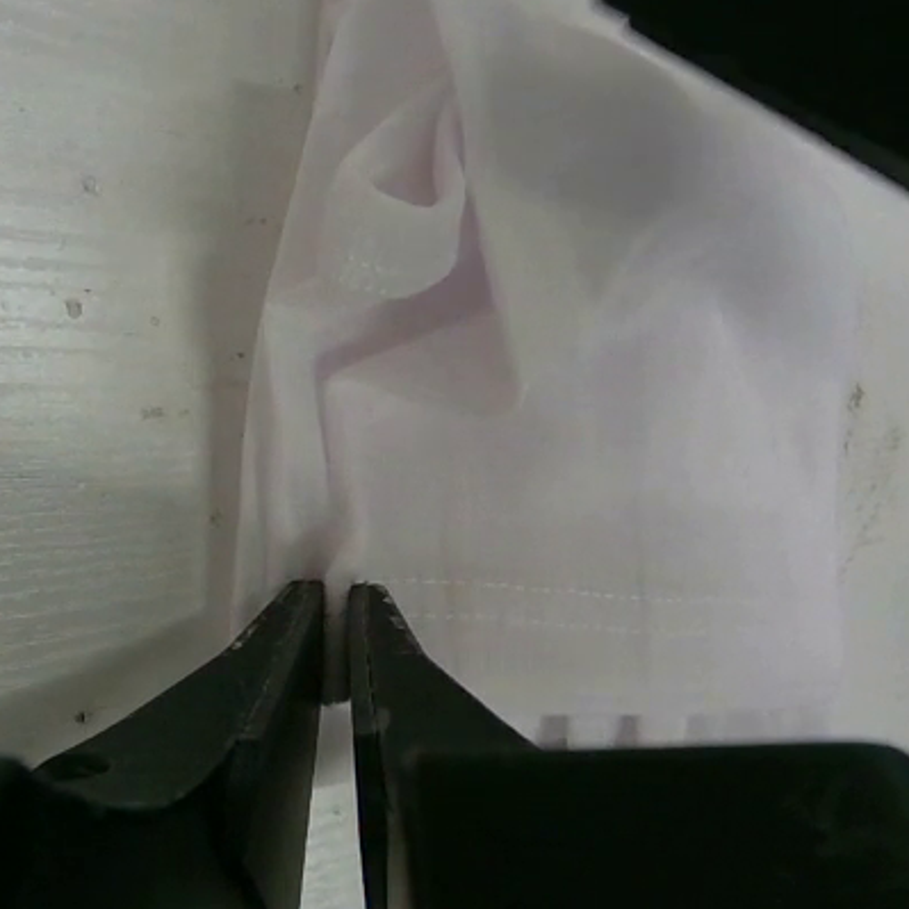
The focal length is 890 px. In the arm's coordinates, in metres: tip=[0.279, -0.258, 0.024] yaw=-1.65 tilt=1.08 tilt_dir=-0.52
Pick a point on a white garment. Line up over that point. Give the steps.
White garment: at (554, 331)
Going straight down, the gripper lands at: (330, 603)
Error right in the image ≈ 0.066 m
Error up in the image ≈ 0.056 m
Image right, in the arm's axes = (cos(yaw), sin(yaw)) = (cos(-1.65), sin(-1.65)) = (-0.079, -0.997)
Image up, in the arm's axes = (-sin(yaw), cos(yaw)) = (0.997, -0.079)
Move = error right × image right + error up × image up = 0.066 × (-0.079, -0.997) + 0.056 × (0.997, -0.079) = (0.051, -0.070) m
New position = tip + move = (0.279, -0.258) + (0.051, -0.070) = (0.330, -0.328) m
Length of the move = √(0.051² + (-0.070)²) = 0.087 m
Lined up already (within 0.02 m)? 0.087 ≥ 0.02, so no
